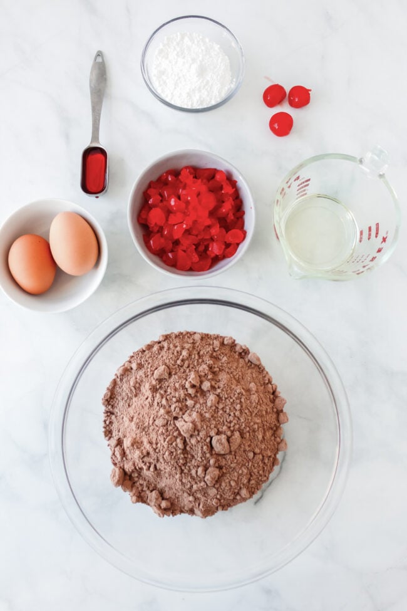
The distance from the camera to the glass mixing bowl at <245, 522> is 62.7 cm.
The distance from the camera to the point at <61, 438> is 63.2 cm.
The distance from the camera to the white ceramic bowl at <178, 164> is 64.6 cm.
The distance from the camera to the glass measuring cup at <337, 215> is 66.9 cm.
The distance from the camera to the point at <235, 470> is 56.4 cm.
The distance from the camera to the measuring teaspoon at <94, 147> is 65.4 cm.
